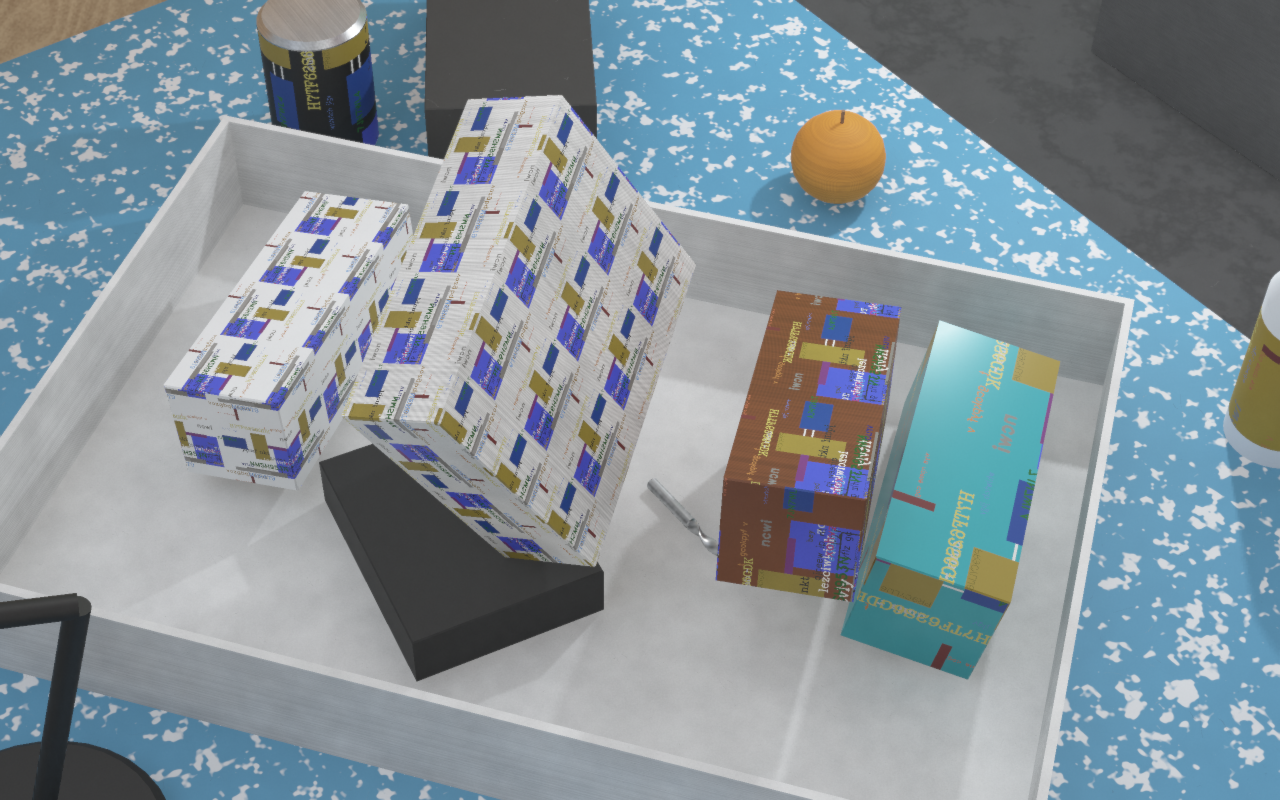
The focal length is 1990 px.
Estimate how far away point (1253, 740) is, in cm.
107.8
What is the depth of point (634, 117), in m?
1.44
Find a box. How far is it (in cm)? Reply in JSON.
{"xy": [808, 447], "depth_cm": 103.6}
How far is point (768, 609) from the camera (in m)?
1.13
